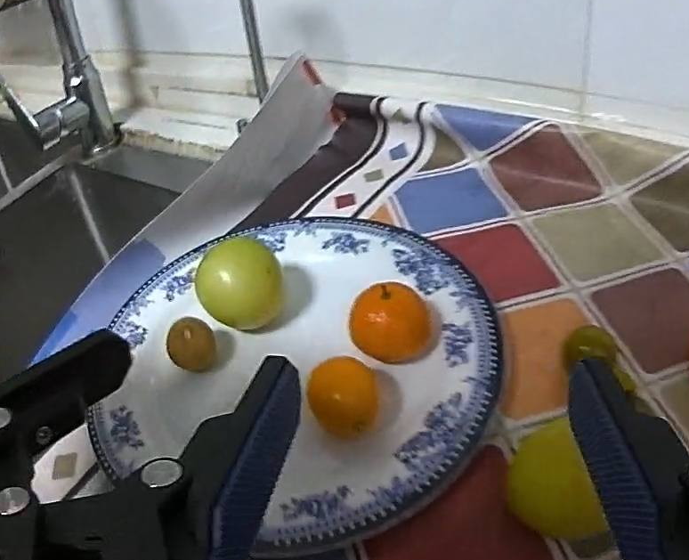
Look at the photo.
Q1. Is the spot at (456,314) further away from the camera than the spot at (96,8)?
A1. No.

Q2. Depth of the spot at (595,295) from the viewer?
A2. Roughly 0.291 m.

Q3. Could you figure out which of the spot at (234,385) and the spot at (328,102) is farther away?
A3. The spot at (328,102).

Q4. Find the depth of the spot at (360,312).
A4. Roughly 0.266 m.

